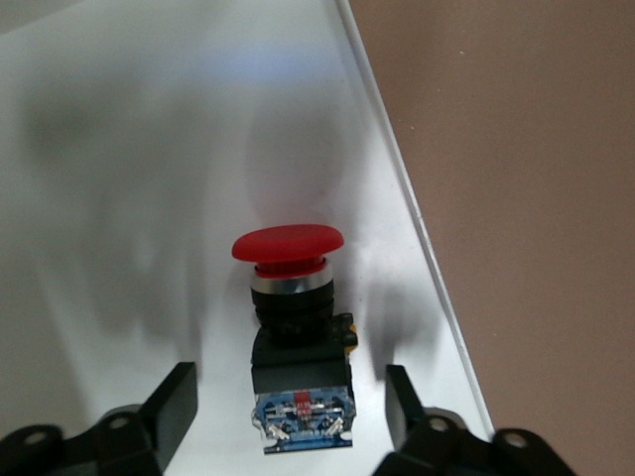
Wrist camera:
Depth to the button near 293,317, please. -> 134 mm
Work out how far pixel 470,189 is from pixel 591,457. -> 146 mm
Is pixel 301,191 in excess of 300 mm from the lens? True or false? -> false
